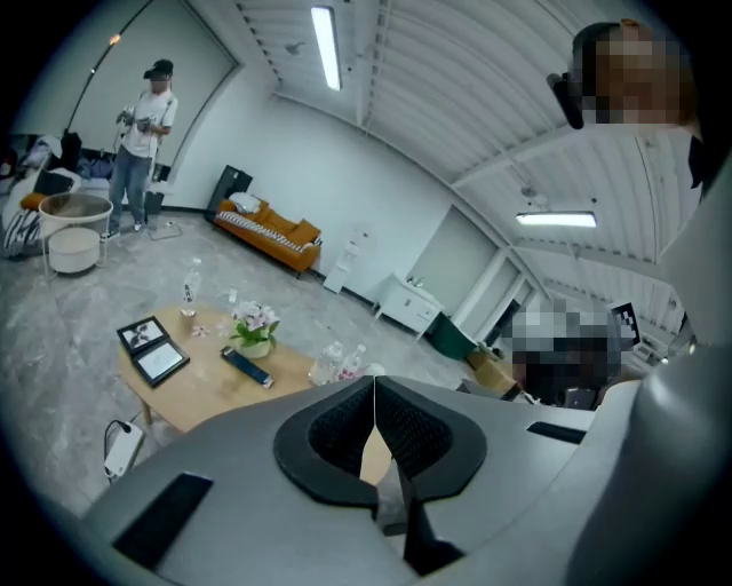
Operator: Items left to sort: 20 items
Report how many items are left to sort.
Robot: 20 items
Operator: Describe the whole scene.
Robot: A fisheye view shows a room with white walls, a grey marbled floor and a ribbed ceiling with bright light fixtures. A wooden table in front holds potted flowers, bottles and a few dark, flat objects, with an orange sofa against the far wall. A person in a cap and white T-shirt stands on the left, and other people are partly visible on the right with blurred faces.
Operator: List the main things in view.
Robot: Gripper, wooden table, potted flowers, bottles, orange sofa, white cabinet, power strip, round side table, ceiling lights, people
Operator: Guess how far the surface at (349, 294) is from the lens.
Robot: 3.25 meters
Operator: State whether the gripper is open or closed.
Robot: Closed, with its tips touching
